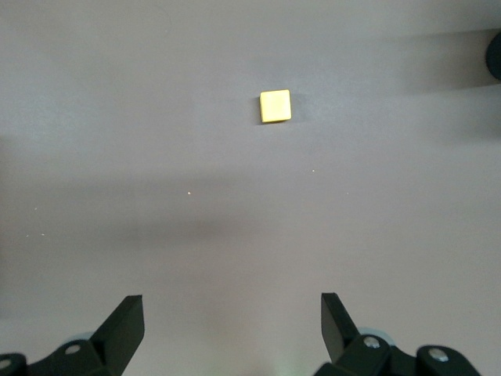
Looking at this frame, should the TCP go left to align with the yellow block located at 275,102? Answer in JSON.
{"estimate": false}

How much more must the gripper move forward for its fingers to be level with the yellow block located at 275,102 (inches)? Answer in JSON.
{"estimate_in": 14.7}

